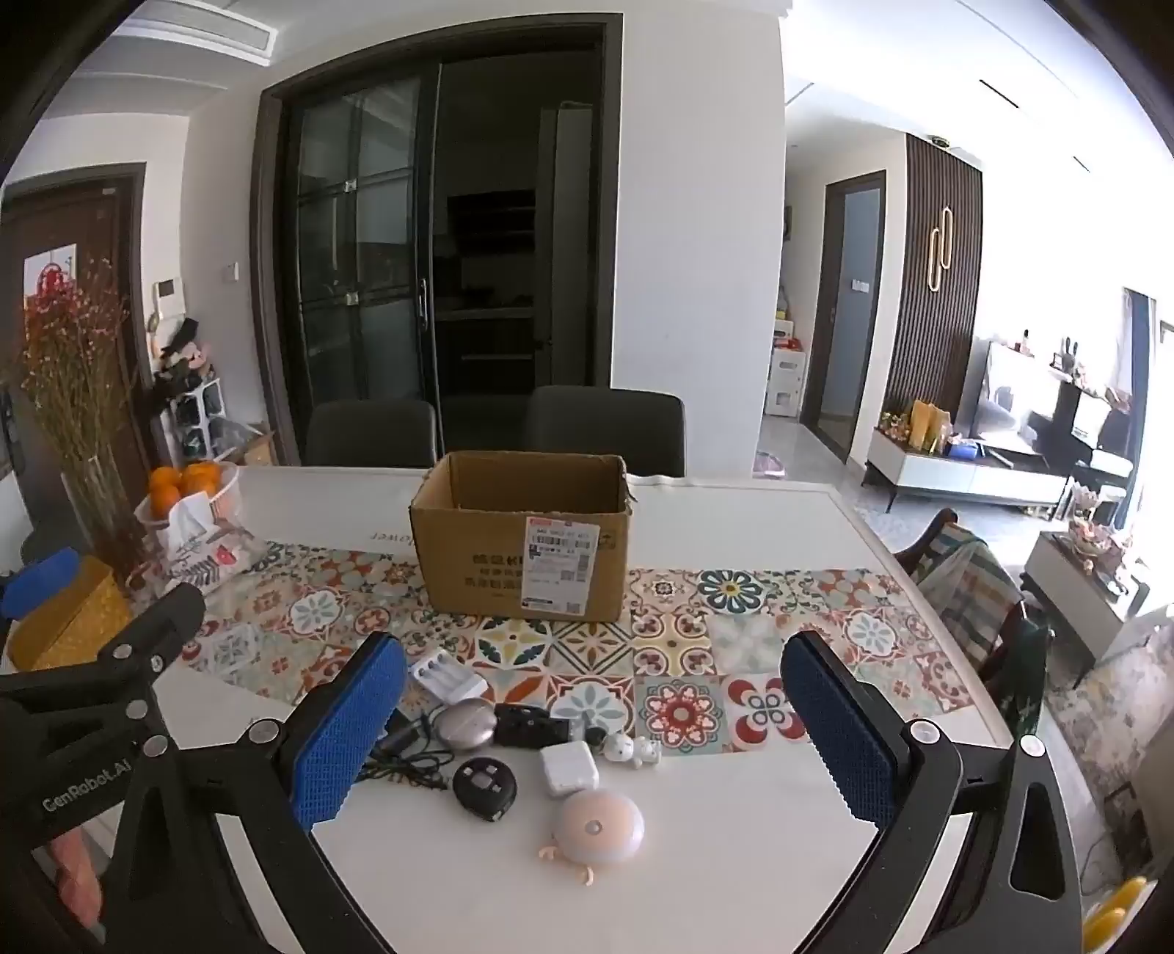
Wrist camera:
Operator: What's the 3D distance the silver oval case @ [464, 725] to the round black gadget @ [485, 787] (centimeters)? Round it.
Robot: 7 cm
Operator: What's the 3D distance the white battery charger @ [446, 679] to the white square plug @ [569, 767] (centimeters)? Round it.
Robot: 17 cm
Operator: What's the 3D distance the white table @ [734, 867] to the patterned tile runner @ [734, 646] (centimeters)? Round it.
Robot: 27 cm
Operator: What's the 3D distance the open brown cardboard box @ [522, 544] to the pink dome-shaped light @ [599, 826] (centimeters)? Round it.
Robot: 29 cm
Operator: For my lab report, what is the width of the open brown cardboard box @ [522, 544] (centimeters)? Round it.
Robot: 24 cm
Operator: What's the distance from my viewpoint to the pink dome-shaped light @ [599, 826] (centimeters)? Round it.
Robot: 28 cm
